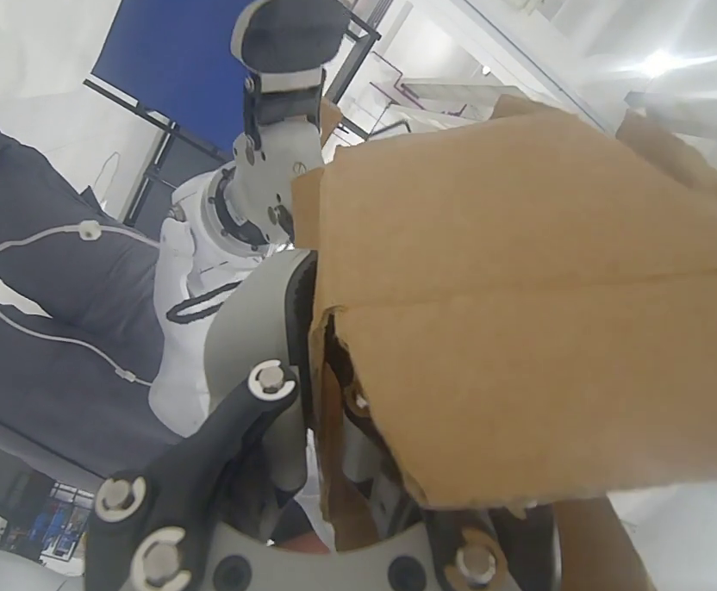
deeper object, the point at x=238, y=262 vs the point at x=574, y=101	the point at x=574, y=101
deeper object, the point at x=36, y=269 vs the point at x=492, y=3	the point at x=492, y=3
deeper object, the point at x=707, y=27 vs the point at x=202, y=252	the point at x=707, y=27
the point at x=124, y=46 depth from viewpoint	54.6 cm
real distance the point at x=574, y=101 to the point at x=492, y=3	227.7 cm
